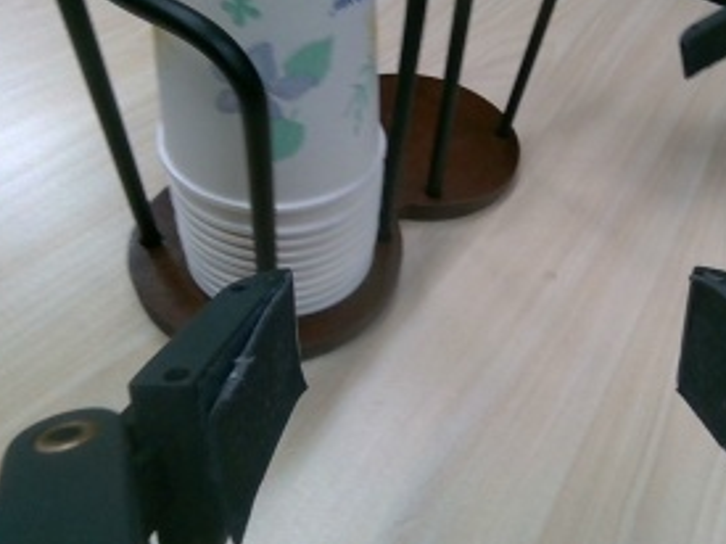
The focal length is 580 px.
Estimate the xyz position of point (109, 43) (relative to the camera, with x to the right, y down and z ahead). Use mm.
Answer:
(-142, -129, 342)

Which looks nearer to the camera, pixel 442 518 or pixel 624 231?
pixel 442 518

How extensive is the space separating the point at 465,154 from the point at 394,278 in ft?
0.30

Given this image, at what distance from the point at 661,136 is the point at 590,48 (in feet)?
0.33

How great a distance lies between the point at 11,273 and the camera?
23.5 cm

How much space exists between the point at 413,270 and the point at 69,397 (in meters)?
0.13

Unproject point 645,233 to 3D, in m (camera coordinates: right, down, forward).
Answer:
(0.142, -0.019, 0.273)

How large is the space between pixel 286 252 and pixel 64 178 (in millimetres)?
140

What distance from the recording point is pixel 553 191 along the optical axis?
0.945 ft

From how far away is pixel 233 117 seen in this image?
156mm

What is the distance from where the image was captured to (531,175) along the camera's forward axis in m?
0.29

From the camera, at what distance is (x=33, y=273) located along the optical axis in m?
0.24

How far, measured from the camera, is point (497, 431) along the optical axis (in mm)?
203

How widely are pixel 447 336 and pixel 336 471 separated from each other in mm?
68

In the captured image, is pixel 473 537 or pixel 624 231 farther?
pixel 624 231

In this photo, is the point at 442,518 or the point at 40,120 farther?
the point at 40,120

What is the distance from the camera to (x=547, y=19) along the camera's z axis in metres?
0.25

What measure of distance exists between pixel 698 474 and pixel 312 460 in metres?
0.14

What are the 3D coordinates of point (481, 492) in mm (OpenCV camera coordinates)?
(40, 74, 188)

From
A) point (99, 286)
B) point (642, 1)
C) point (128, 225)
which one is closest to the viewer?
point (99, 286)

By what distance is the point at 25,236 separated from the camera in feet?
0.81

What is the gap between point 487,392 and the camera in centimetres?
21.2

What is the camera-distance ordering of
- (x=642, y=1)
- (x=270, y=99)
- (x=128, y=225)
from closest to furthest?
1. (x=270, y=99)
2. (x=128, y=225)
3. (x=642, y=1)
